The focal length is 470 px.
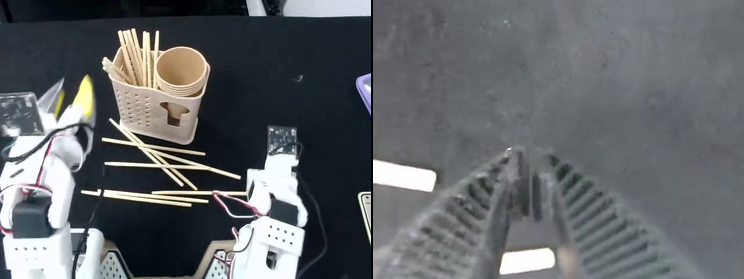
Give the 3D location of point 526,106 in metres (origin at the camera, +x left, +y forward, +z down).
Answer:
(0.011, 0.165, -0.011)

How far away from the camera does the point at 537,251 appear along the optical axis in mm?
166

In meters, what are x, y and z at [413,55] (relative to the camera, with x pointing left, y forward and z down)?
(0.050, 0.161, -0.029)

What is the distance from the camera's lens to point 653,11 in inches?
6.66

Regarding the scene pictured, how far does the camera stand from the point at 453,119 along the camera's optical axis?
16.2cm

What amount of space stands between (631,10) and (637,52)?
0.052 feet

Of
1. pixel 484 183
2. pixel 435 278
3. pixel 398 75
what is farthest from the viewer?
pixel 398 75

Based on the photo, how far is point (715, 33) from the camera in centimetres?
17.1

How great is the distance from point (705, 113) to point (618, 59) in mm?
37

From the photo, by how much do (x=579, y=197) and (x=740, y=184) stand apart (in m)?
0.083

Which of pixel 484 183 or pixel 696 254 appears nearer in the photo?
pixel 484 183

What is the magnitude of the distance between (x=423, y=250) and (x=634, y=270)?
0.041m

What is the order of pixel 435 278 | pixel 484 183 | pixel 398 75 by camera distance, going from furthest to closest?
pixel 398 75
pixel 484 183
pixel 435 278

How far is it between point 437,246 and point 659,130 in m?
0.098

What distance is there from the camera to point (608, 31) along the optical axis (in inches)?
6.60

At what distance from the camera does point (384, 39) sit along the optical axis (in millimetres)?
160

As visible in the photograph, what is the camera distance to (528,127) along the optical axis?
0.165m

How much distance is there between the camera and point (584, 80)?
16.7cm

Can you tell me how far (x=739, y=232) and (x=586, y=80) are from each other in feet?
0.253

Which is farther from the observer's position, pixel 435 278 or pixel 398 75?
pixel 398 75

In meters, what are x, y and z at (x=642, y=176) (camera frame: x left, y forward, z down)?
(-0.030, 0.169, 0.013)

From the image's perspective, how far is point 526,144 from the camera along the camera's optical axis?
0.165m

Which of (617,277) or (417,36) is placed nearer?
(617,277)
